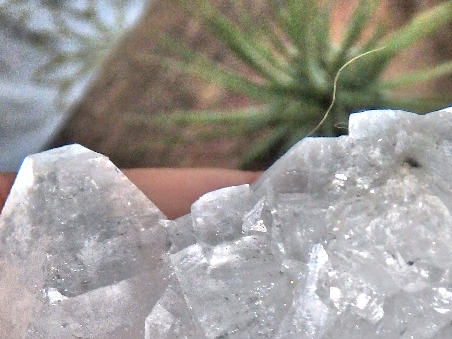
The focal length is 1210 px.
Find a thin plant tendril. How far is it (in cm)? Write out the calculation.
Position in the image: (337, 85)
Opposite edges: (308, 135), (380, 46)
Apparent span = √((380 − 308)² + (135 − 46)²) = 114 px
Actual span ≈ 1.5 cm
Distance = focal length × actual span / apparent span = 1210 × 1.5 / 114 = 15.9 cm
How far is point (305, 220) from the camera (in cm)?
13.0
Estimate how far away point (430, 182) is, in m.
0.128
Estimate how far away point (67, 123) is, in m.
0.203
